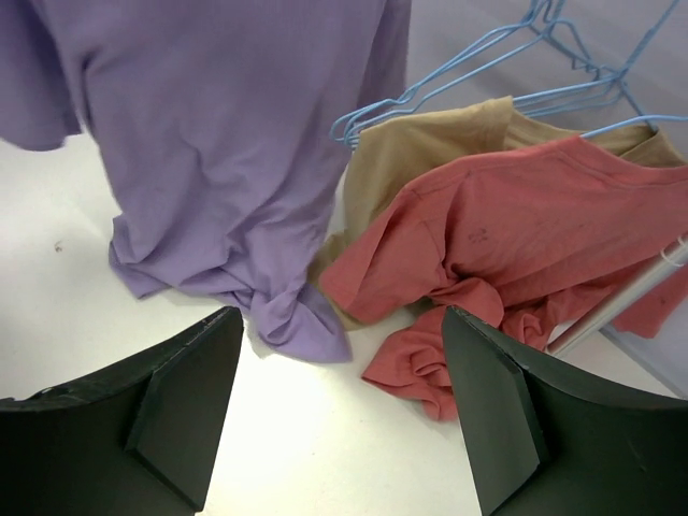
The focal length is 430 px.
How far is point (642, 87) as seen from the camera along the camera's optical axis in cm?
52.5

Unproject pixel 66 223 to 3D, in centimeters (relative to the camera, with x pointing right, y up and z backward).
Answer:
(-37.6, 4.6, -57.5)

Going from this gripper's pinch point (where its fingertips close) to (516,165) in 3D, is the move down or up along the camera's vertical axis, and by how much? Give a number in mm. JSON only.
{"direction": "up", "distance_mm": 101}

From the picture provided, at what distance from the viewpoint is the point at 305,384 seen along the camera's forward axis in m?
0.521

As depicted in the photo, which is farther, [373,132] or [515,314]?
[515,314]

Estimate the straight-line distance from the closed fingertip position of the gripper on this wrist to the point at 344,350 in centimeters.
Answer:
39.2

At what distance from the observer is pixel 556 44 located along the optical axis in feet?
1.885

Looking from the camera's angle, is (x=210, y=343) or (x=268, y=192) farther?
(x=268, y=192)

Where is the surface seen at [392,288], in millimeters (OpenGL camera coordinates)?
(64, -39, -514)

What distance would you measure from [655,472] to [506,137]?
0.381 meters

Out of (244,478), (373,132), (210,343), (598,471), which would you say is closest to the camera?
(598,471)

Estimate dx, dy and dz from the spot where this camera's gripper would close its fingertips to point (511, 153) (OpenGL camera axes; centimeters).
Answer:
(14.8, 11.0, -21.6)

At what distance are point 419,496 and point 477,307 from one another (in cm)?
22.9

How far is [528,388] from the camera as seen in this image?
0.259 feet

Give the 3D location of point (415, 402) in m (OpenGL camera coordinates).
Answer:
(0.096, -0.187, -0.540)

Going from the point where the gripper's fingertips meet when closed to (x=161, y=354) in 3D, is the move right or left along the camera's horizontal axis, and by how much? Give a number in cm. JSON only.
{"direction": "left", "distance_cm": 4.2}

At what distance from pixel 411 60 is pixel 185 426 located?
761 millimetres

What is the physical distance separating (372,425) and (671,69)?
555mm

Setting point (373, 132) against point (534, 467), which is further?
point (373, 132)

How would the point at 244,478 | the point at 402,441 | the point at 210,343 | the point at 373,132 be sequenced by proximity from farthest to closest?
the point at 402,441 > the point at 244,478 > the point at 373,132 > the point at 210,343

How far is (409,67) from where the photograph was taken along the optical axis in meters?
0.744

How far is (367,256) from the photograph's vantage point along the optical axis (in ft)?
1.470

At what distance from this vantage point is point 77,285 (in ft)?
1.726

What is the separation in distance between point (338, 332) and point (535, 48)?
48.6 centimetres

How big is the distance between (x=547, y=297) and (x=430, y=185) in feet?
1.121

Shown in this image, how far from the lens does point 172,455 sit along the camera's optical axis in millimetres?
91

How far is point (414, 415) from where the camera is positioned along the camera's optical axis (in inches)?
20.81
